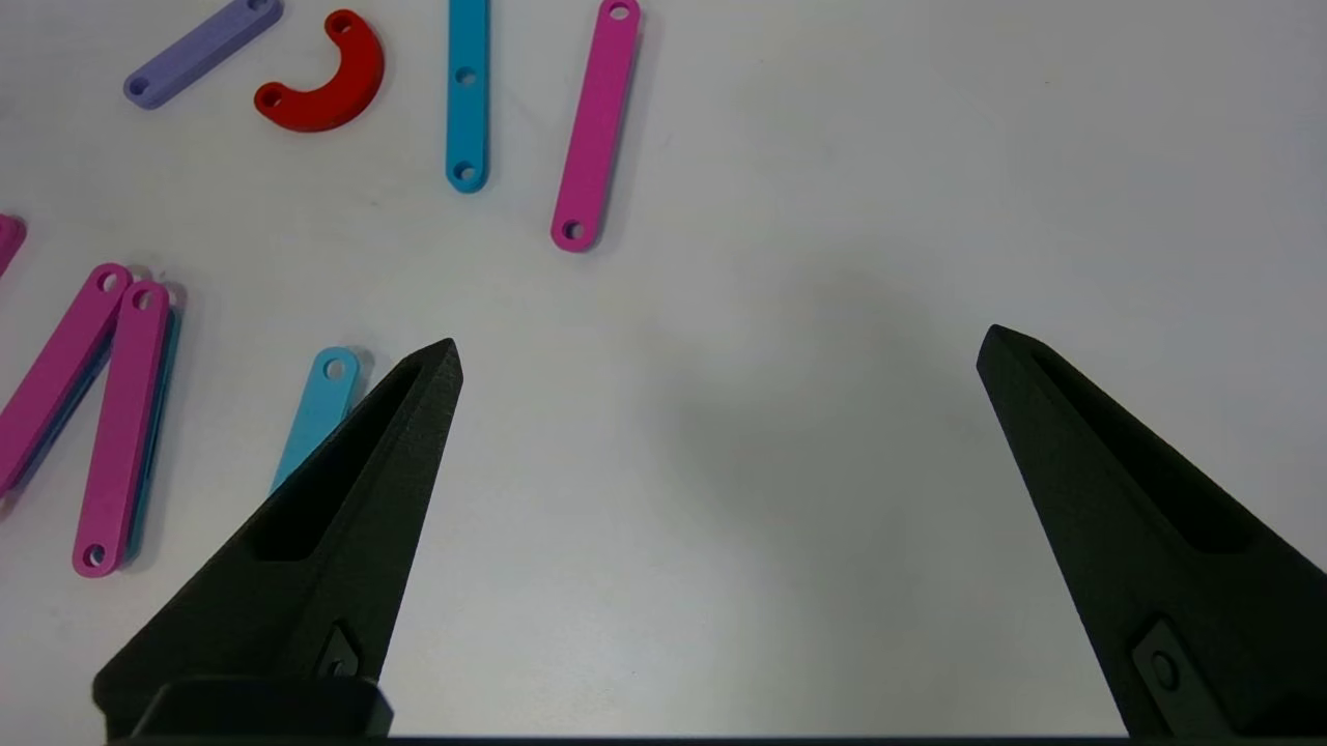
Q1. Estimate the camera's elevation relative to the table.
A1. Roughly 0.287 m

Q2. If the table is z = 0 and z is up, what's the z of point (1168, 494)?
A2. Roughly 0.199 m

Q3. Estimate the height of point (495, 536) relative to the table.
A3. Roughly 0.000 m

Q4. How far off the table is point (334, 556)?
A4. Roughly 0.209 m

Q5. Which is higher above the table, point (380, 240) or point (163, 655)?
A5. Point (163, 655)

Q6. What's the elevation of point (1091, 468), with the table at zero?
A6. Roughly 0.194 m

